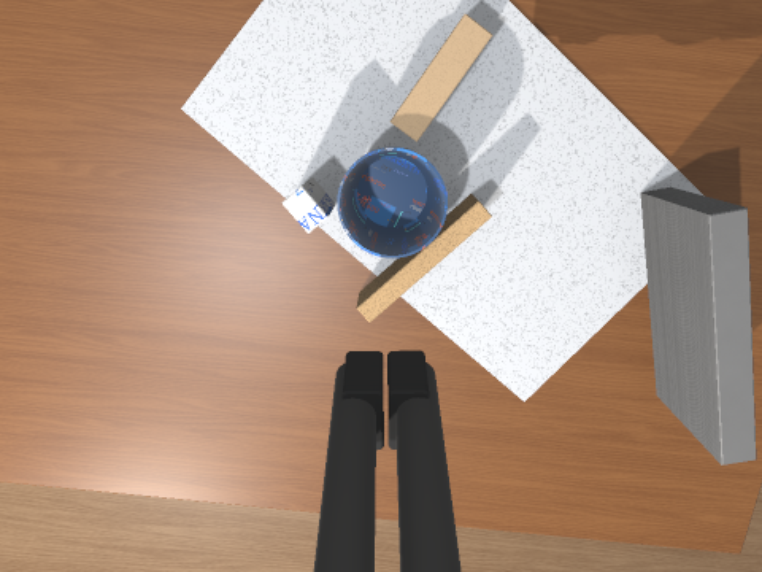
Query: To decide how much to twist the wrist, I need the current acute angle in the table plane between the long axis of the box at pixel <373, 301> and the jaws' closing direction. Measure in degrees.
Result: Approx. 42 degrees
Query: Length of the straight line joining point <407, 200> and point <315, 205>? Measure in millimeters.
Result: Approx. 91 millimetres
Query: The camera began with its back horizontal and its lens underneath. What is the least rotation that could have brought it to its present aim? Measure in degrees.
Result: Approx. 16 degrees
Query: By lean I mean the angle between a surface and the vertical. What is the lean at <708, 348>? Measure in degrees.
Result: Approx. 1 degree
